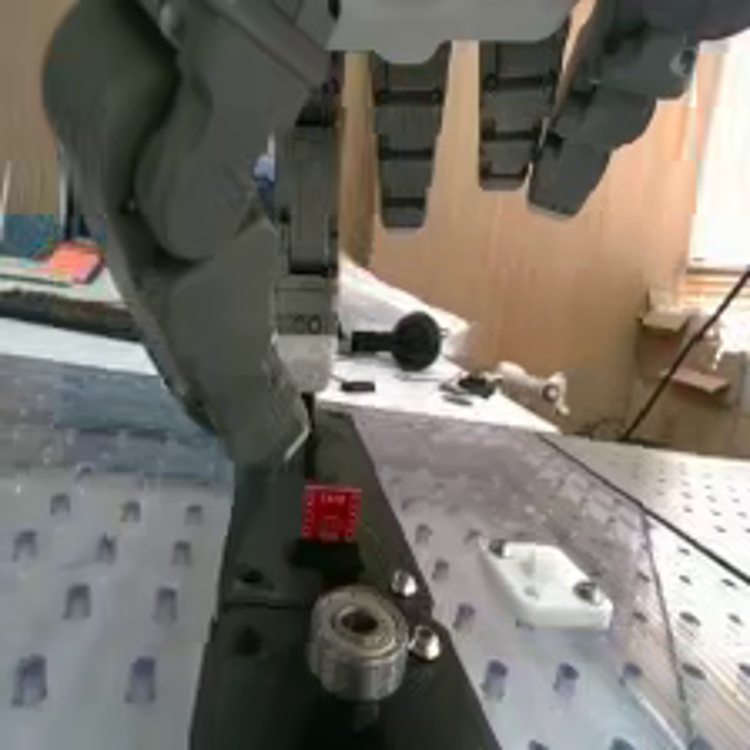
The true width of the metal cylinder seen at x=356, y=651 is 2.2 cm.
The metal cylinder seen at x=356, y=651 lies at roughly 9.9 cm from the camera.
